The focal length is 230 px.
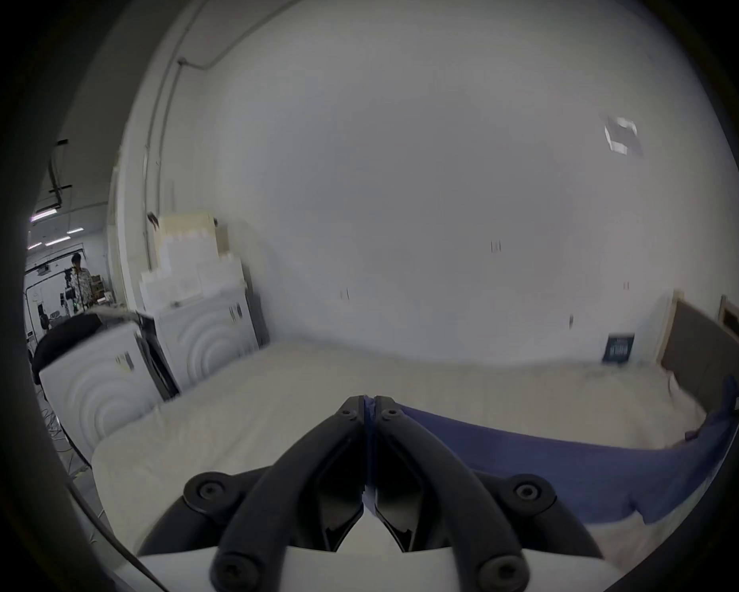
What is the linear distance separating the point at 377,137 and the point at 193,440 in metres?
1.244

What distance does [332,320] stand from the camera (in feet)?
3.607

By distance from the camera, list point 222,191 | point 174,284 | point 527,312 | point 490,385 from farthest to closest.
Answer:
1. point 222,191
2. point 174,284
3. point 527,312
4. point 490,385

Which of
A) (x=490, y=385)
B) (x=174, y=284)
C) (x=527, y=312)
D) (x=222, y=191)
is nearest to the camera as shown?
(x=490, y=385)

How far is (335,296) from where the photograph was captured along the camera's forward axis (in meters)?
1.051

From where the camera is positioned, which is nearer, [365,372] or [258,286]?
[365,372]

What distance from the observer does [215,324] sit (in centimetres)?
97.0

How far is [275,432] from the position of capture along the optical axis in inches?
20.75

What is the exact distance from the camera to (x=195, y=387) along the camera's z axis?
700 millimetres

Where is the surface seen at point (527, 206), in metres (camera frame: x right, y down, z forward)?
(0.547, -0.313, 0.623)

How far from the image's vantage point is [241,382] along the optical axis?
758mm

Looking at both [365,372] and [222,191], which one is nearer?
[365,372]

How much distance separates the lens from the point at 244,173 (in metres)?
1.096

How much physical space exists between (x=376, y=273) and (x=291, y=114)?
3.114 ft

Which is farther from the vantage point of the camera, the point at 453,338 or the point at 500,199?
the point at 453,338

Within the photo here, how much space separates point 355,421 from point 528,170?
895mm

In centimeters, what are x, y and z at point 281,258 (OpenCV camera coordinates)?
(-46.7, -20.2, 113.4)

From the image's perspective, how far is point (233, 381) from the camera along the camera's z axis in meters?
0.762

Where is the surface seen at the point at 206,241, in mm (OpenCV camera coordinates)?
(-851, -289, 963)

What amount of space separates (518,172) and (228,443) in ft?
4.113

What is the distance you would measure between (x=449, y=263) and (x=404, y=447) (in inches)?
31.64

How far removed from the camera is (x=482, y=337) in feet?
2.670

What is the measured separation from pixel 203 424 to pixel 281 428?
0.280 meters
